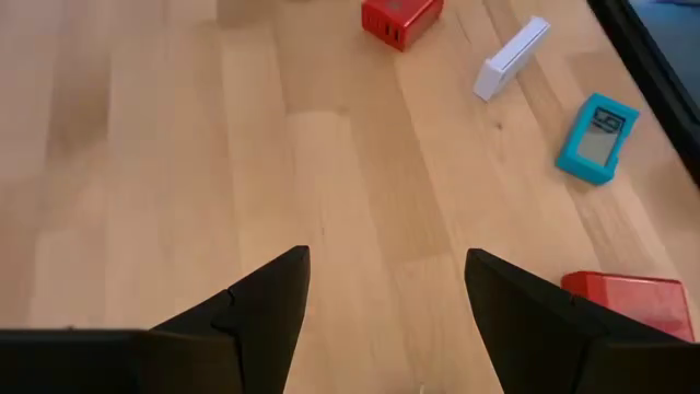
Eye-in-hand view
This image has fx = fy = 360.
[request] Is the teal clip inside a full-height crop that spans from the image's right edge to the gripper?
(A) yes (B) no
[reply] (A)
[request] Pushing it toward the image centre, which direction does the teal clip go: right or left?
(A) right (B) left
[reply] (B)
